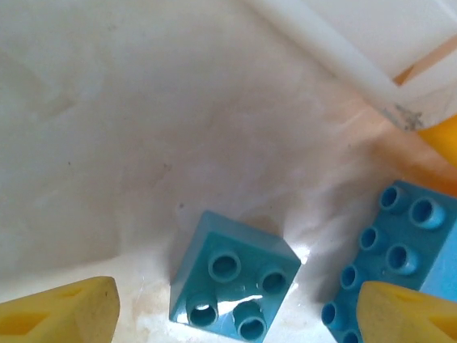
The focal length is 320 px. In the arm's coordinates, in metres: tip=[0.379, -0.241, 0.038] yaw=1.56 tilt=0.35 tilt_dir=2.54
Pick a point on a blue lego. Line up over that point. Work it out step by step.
Blue lego: at (234, 279)
Going straight down, the gripper lands at: (237, 290)
Error right in the picture ≈ -0.001 m
Error up in the picture ≈ 0.004 m
Picture right, in the arm's axes = (cos(yaw), sin(yaw)) = (cos(1.56), sin(1.56)) = (0.011, 1.000)
Picture up, in the arm's axes = (-sin(yaw), cos(yaw)) = (-1.000, 0.011)
Move = error right · picture right + error up · picture up = -0.001 · (0.011, 1.000) + 0.004 · (-1.000, 0.011) = (-0.004, -0.001) m
Target = tip + move = (0.379, -0.241) + (-0.004, -0.001) = (0.375, -0.242) m
Distance to move = √((-0.004)² + (-0.001)²) = 0.004 m
Lined up already (within 0.02 m)? 0.004 < 0.02, so yes
